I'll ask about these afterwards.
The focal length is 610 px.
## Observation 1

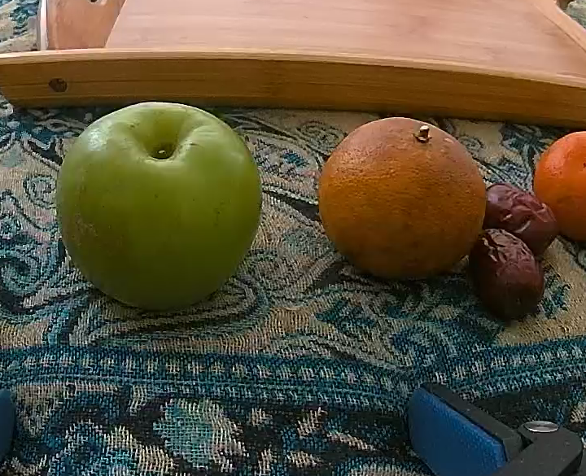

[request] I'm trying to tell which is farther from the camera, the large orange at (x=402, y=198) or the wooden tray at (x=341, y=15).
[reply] The wooden tray.
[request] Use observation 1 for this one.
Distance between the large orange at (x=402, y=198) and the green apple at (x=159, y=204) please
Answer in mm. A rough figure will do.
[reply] 67 millimeters.
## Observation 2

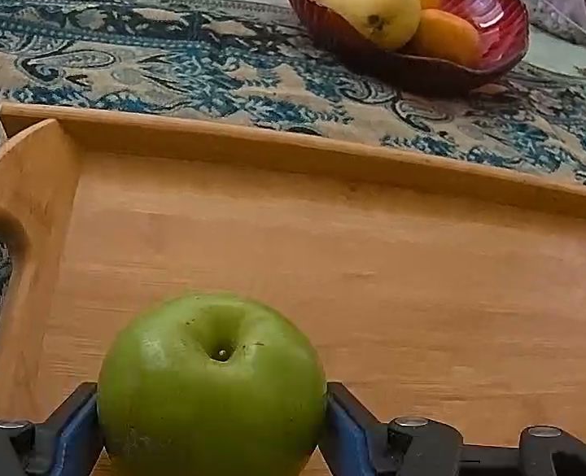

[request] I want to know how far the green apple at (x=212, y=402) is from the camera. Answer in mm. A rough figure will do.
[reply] 117 millimeters.
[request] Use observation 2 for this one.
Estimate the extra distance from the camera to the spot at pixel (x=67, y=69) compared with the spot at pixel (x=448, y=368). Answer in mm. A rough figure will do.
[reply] 105 millimeters.
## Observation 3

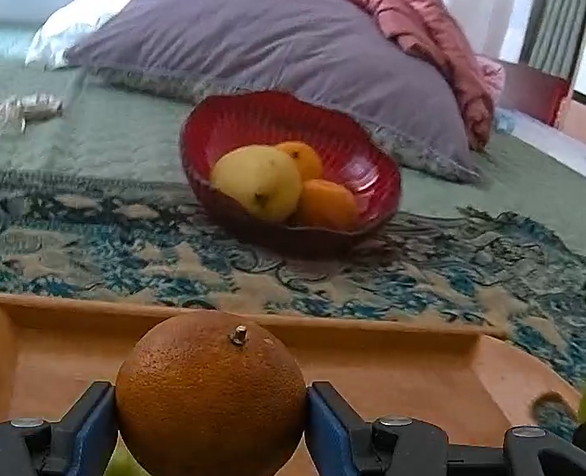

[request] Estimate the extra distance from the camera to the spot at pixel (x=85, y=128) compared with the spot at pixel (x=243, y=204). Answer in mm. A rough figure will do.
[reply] 218 millimeters.
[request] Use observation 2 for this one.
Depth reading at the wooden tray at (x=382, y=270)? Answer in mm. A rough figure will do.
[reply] 253 millimeters.
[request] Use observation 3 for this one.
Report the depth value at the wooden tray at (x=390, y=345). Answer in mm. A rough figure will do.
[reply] 396 millimeters.
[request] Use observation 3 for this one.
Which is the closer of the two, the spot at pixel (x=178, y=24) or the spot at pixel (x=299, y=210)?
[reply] The spot at pixel (x=299, y=210).
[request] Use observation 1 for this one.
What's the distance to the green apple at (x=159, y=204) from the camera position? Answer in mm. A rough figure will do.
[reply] 140 millimeters.
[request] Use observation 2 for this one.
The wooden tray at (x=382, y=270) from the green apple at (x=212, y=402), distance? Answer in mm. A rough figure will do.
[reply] 147 millimeters.
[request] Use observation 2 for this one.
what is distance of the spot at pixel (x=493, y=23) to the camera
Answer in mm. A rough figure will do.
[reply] 481 millimeters.
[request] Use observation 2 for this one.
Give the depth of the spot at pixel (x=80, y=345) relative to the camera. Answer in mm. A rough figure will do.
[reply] 187 millimeters.
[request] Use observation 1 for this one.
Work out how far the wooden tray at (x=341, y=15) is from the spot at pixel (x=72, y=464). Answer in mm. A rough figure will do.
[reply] 294 millimeters.
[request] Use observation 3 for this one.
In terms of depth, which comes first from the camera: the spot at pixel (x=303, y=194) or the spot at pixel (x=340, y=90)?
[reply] The spot at pixel (x=303, y=194).
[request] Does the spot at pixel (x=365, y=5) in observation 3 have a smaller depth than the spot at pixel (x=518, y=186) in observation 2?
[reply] No.
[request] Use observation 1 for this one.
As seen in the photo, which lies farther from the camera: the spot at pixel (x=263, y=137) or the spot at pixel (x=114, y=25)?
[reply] The spot at pixel (x=114, y=25).
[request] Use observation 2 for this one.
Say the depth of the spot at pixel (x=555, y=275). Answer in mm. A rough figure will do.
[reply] 282 millimeters.
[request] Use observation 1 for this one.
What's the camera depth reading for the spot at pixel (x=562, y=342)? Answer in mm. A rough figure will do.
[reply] 168 millimeters.
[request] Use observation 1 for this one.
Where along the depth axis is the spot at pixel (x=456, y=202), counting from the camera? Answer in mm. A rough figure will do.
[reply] 170 millimeters.
